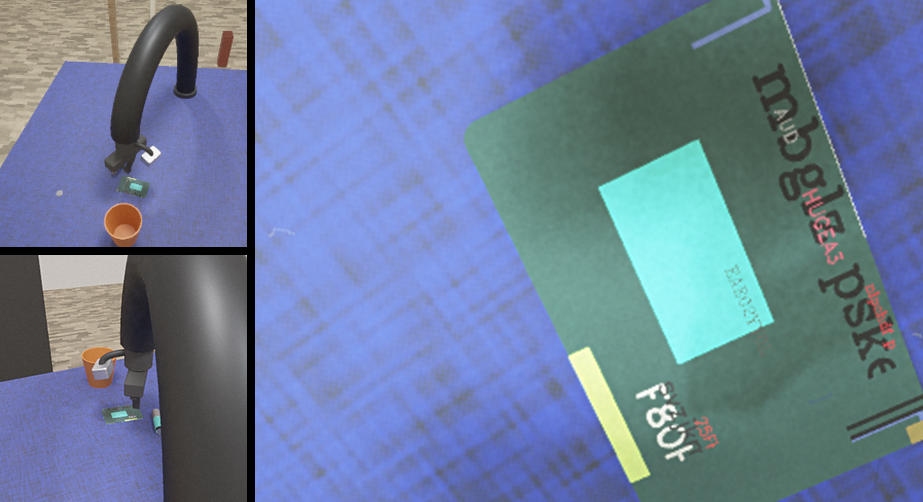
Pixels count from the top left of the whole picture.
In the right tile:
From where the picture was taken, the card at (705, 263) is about 13 cm away.
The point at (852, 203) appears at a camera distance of 13 cm.
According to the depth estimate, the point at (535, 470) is 13 cm from the camera.
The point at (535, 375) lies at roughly 13 cm from the camera.
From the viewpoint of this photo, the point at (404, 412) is 12 cm away.
